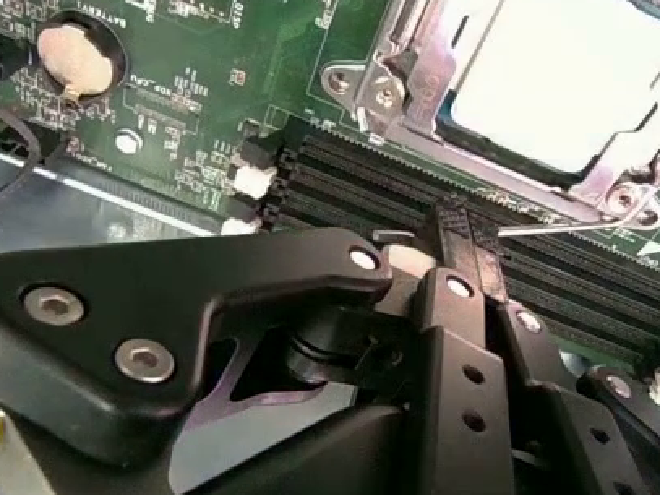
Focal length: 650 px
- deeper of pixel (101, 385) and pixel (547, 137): pixel (547, 137)
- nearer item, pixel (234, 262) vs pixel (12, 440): pixel (12, 440)
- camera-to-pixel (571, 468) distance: 80 millimeters
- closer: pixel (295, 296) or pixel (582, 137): pixel (295, 296)
